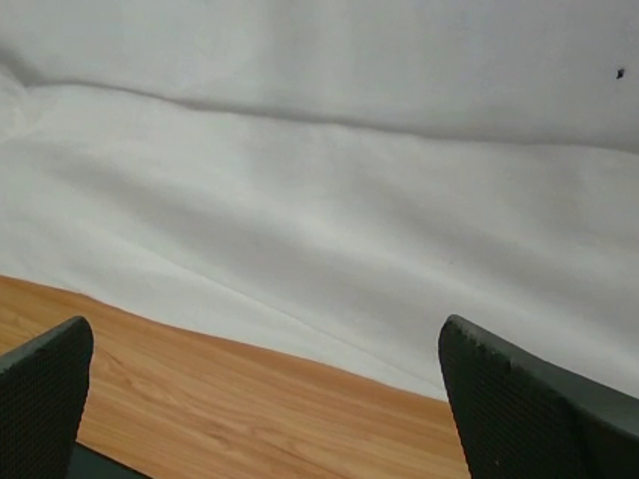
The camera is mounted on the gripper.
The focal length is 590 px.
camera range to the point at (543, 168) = 0.216 m
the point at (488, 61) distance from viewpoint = 0.212 m
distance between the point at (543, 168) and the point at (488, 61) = 0.043 m
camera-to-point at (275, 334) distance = 0.295 m
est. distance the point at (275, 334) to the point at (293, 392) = 0.034 m
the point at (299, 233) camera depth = 0.269 m
